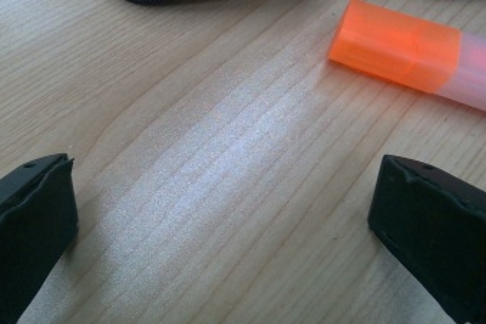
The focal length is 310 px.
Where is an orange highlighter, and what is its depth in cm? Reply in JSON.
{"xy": [415, 52], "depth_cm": 10.6}
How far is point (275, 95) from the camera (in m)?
0.12
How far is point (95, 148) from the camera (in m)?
0.11
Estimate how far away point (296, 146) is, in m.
0.11
